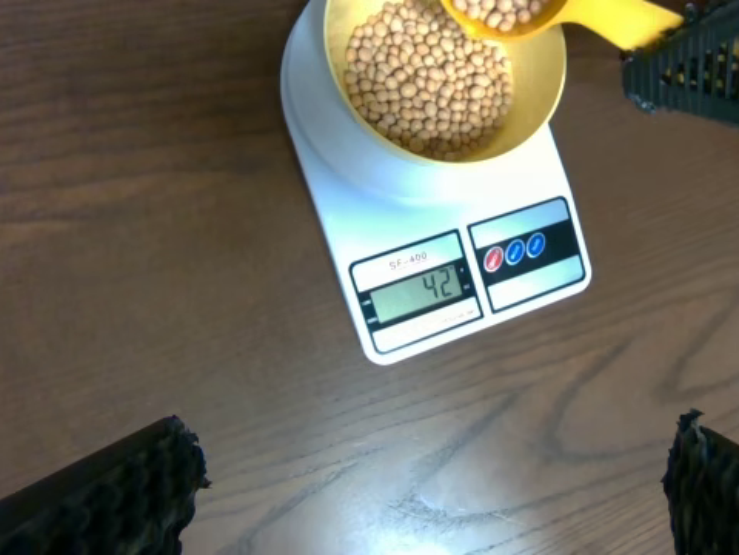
Looking down the gripper's axis, the fingertips are behind the display by 18.7 centimetres.
The white scale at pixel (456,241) sits 20.6 centimetres from the gripper's fingertips.
The left/right displacement of the display relative to the tool tip is 0.9 centimetres left.
